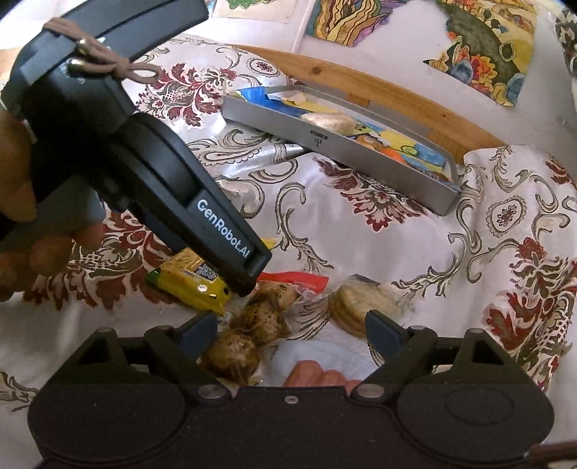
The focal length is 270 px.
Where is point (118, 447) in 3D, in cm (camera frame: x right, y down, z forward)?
(-3.3, 3.7, 3.2)

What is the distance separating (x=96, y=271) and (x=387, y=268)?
0.24 m

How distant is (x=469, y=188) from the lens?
0.949 feet

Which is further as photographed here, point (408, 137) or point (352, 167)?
point (408, 137)

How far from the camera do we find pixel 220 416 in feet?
0.15

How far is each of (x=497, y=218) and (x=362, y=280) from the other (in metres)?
0.23

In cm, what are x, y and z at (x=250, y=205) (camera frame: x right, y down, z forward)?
(-4.1, -4.2, 25.9)

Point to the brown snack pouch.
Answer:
[249,332]

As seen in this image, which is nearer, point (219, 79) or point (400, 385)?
point (400, 385)

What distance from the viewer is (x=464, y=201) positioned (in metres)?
0.28

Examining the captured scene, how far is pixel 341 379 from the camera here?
0.459 ft

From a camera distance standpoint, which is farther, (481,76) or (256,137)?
(481,76)

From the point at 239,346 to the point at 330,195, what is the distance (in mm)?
190

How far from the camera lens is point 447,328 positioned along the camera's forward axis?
0.611ft

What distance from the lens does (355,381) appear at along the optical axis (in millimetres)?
142

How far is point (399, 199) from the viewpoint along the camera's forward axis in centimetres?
27.8

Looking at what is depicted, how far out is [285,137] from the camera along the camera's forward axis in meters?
0.34

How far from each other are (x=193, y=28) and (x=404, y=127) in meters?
0.69
